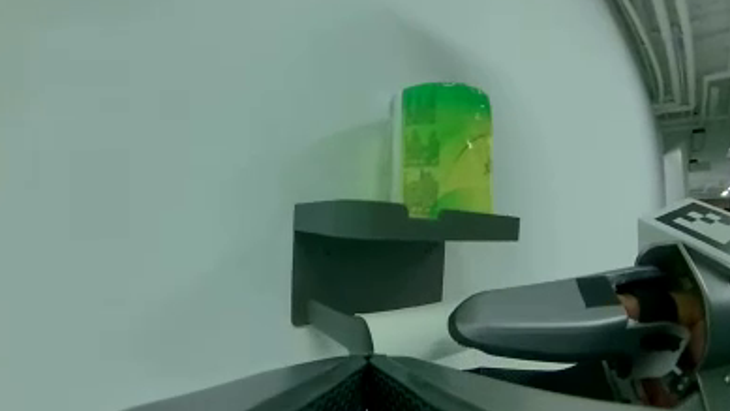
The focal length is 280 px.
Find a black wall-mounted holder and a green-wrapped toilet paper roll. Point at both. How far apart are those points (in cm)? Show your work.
Black wall-mounted holder: at (363, 258), depth ≈ 24.6 cm
Green-wrapped toilet paper roll: at (441, 121), depth ≈ 19.2 cm
Offset across the image ≈ 12.0 cm
Depth offset = 24.6 − 19.2 = 5.4 cm
Distance = √(offset across the image² + depth offset²) = √(12.0² + 5.4²) = 13.2 cm
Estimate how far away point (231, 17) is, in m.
0.183
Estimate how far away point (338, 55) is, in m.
0.233
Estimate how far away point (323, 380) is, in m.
0.081
